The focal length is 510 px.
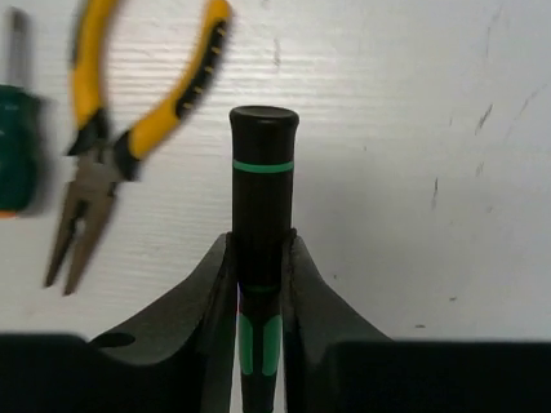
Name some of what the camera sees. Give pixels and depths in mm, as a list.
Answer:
- stubby green screwdriver (1, 158): 226 mm
- slim black-and-green screwdriver (261, 208): 130 mm

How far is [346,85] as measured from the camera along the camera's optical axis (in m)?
0.247

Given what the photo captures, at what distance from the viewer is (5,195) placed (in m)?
0.228

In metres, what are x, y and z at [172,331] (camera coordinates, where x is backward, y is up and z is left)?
(-0.080, -0.019, 0.016)

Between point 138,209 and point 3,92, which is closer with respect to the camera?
point 3,92

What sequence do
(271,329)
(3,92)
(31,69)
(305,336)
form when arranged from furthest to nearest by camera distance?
(31,69)
(3,92)
(271,329)
(305,336)

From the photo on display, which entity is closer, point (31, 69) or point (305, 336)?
point (305, 336)

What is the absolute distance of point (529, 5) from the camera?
240mm

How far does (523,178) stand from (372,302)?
99mm

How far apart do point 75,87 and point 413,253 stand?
0.185 m

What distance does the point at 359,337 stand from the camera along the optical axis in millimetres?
77

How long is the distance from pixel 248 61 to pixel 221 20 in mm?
24

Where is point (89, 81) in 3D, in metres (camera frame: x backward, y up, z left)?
(-0.238, 0.059, 0.088)

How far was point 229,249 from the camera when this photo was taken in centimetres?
12.8

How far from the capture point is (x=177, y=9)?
0.799 feet

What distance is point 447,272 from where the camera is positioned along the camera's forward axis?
25.9 centimetres

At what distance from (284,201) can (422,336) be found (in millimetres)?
166

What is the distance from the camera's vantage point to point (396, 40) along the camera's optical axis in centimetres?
24.4
